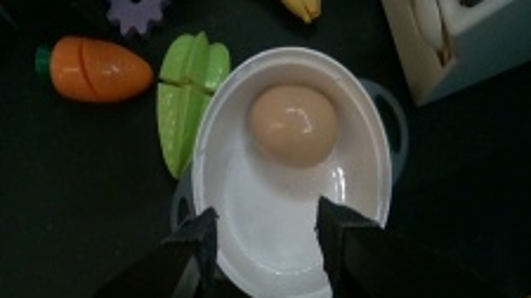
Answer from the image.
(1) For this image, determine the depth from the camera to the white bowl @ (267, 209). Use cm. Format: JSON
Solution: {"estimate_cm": 26}
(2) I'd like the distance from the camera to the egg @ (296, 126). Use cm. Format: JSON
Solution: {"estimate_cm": 23}
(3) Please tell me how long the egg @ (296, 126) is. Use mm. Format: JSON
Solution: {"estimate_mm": 54}
